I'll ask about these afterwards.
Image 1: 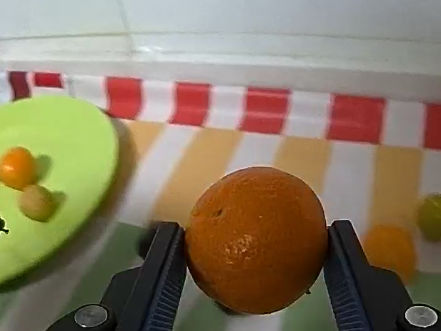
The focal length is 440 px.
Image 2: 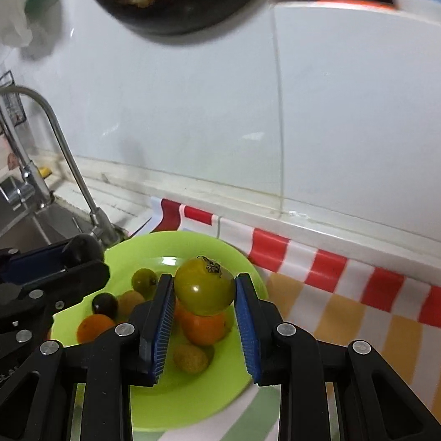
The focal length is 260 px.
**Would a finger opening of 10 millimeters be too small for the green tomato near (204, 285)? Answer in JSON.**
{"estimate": true}

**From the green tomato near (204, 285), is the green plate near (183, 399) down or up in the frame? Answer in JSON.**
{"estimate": "down"}

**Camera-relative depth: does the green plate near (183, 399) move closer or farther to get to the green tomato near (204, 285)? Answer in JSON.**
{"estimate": "closer"}

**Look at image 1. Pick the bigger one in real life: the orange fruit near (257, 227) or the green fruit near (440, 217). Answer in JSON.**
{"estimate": "orange fruit"}

